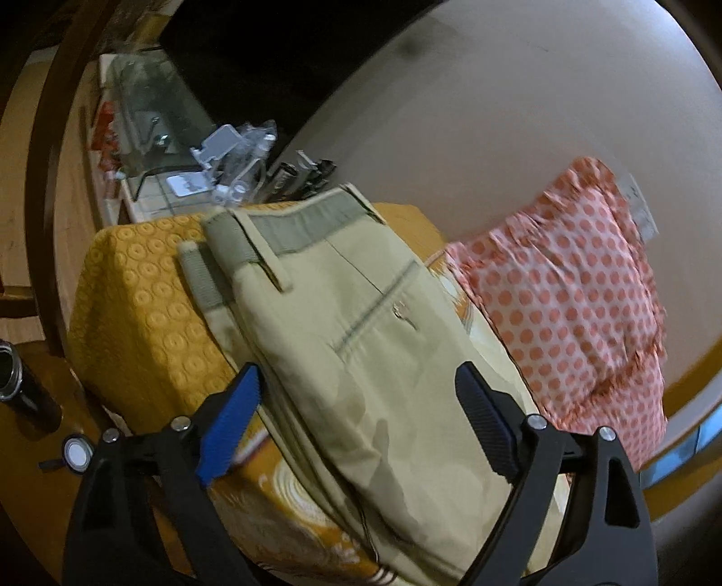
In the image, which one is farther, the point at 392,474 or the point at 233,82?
the point at 233,82

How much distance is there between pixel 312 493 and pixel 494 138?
67.5 centimetres

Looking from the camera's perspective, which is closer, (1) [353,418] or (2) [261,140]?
(1) [353,418]

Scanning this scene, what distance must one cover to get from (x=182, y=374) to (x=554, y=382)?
1.980 feet

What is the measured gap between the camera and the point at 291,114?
1.574 ft

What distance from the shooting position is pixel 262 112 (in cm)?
49.5

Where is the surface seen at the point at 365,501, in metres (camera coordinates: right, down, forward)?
(0.003, 0.089, 0.097)

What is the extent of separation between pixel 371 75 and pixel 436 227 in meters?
0.433

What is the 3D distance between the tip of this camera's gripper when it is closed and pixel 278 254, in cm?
7.3

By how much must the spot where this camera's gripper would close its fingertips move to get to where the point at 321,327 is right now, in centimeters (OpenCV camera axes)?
(-1.9, -1.9, 1.0)

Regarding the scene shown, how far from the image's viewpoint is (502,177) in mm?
519

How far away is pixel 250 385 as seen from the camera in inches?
3.84

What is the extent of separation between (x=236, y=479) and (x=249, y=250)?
10.1 centimetres

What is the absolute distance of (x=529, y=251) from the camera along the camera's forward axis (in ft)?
1.476

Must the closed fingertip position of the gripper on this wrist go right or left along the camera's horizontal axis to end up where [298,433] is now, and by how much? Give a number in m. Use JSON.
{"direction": "left", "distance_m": 0.025}

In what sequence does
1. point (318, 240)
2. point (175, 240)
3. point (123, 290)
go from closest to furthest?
point (123, 290), point (175, 240), point (318, 240)

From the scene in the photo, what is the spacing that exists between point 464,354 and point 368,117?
2.054 feet

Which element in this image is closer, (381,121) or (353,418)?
(353,418)

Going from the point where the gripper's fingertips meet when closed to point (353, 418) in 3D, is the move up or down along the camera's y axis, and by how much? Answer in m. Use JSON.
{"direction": "down", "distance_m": 0.018}

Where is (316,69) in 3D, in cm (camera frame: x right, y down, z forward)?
(-9.0, -46.7, 42.4)

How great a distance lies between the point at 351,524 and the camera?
93mm

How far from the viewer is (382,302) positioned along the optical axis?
180 millimetres

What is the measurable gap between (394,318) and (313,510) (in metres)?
0.125

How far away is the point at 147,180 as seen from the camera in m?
0.433

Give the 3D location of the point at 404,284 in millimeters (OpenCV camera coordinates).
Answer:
(33, -8, 200)

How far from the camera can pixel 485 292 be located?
18.95 inches

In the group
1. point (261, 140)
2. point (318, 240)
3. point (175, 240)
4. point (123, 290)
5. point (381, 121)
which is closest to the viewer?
point (123, 290)
